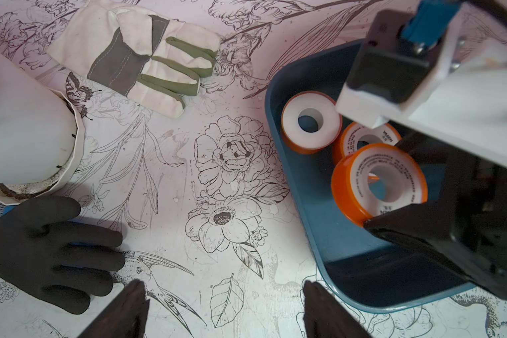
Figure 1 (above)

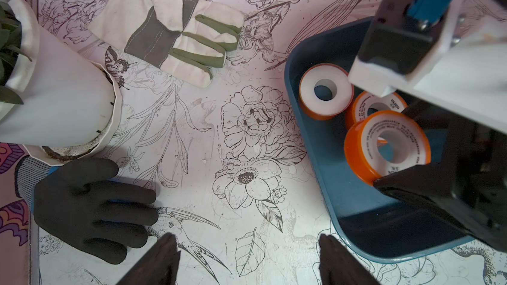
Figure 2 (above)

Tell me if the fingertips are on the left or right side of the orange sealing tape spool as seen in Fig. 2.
left
